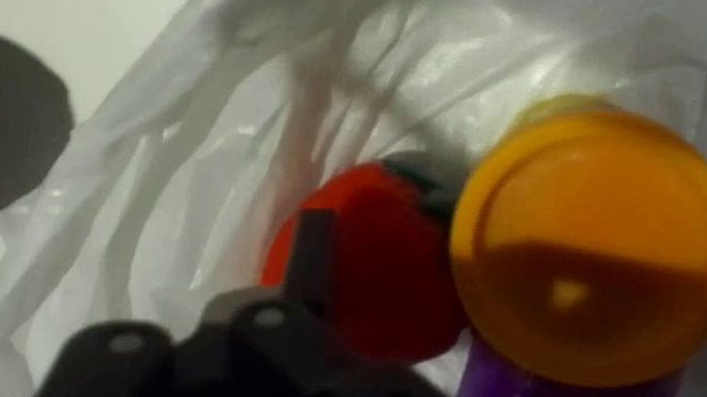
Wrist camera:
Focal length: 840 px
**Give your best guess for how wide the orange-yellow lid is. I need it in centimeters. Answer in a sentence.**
To grasp the orange-yellow lid, the gripper must open about 5.0 centimeters.

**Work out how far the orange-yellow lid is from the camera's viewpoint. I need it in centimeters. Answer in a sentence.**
Judging by eye, the orange-yellow lid is 15.2 centimeters from the camera.

